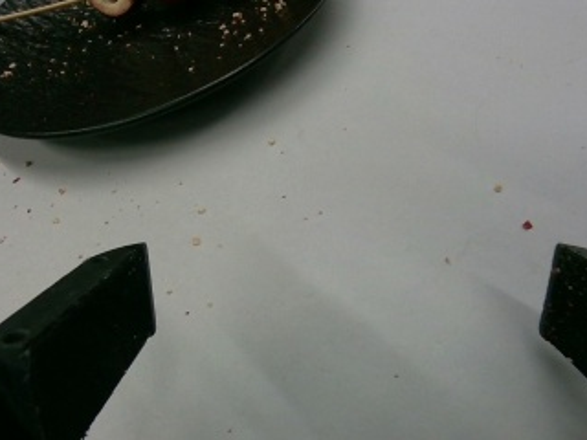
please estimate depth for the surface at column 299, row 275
125 mm
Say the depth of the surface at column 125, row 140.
182 mm
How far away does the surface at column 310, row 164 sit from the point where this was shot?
149 mm
